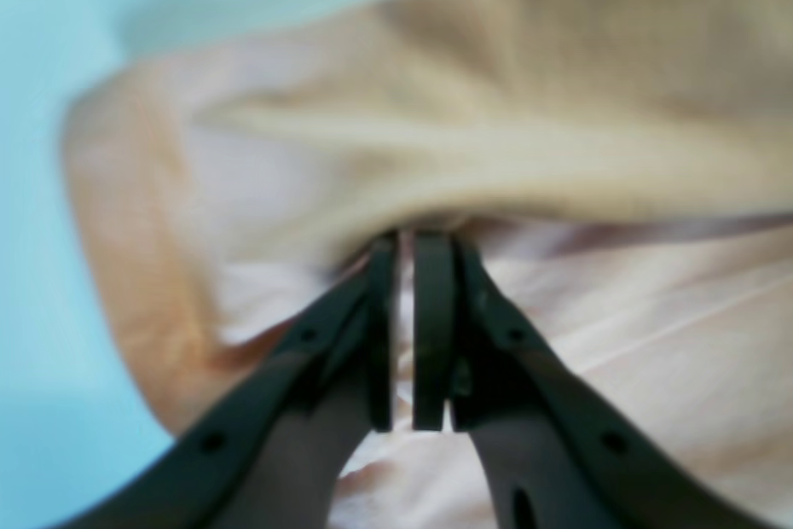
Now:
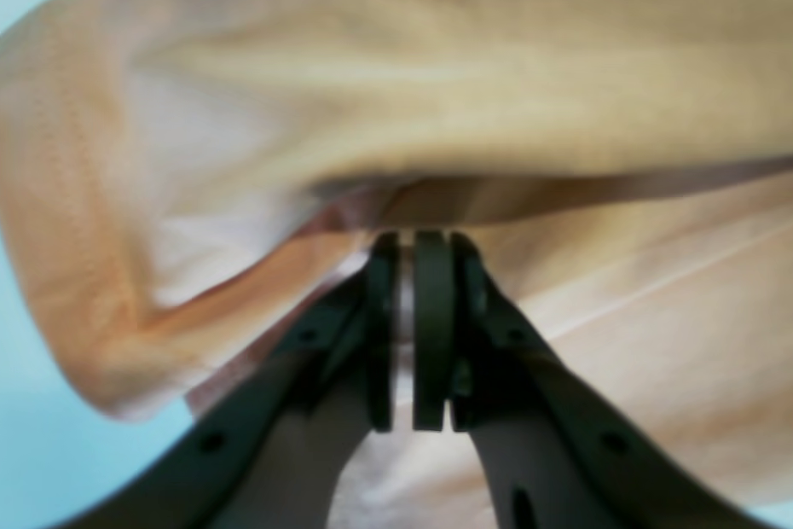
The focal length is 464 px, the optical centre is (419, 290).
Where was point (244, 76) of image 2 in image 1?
[301, 137]
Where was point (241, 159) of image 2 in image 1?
[296, 210]
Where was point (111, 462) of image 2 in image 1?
hidden
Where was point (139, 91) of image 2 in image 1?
[206, 149]
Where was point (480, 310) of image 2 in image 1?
on the gripper
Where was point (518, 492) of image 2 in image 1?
on the gripper
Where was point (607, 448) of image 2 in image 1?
on the gripper
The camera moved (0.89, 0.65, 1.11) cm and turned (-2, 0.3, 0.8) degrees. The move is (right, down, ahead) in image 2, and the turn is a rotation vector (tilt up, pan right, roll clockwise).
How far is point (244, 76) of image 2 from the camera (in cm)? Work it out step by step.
Same point in image 1: (301, 137)
Lens distortion: small
Corrected for the turn = (301, 137) rotated by (2, -0.3, -0.8) degrees = (295, 120)
Disparity in x = 295 - 244 = 51 px
Pixels from centre = 295 - 419 = -124 px
Depth = (focal length × move right - pixels from centre × move ahead) / disparity = (464 × 0.89 - (-124) × 1.11) / 51 = (412.96 - (-137.64)) / 51 = 550.6 / 51 = 10.8 cm
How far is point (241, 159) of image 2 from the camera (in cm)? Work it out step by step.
Same point in image 1: (296, 210)
Lens distortion: small
Corrected for the turn = (296, 210) rotated by (2, -0.3, -0.8) degrees = (291, 195)
Disparity in x = 291 - 241 = 50 px
Pixels from centre = 291 - 419 = -128 px
Depth = (focal length × move right - pixels from centre × move ahead) / disparity = (464 × 0.89 - (-128) × 1.11) / 50 = (412.96 - (-142.08)) / 50 = 555.04 / 50 = 11.1 cm
